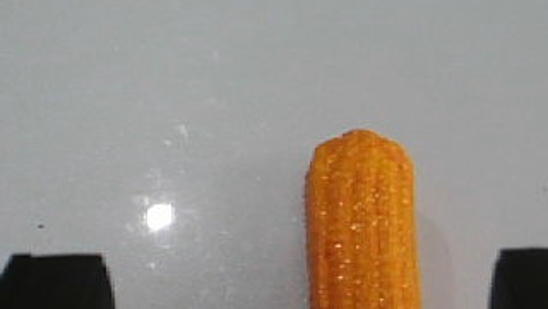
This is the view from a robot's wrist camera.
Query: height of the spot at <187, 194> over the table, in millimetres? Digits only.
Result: 0
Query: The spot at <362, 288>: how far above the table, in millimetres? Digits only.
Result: 43
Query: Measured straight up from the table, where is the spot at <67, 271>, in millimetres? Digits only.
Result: 242
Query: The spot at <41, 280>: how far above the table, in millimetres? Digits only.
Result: 244
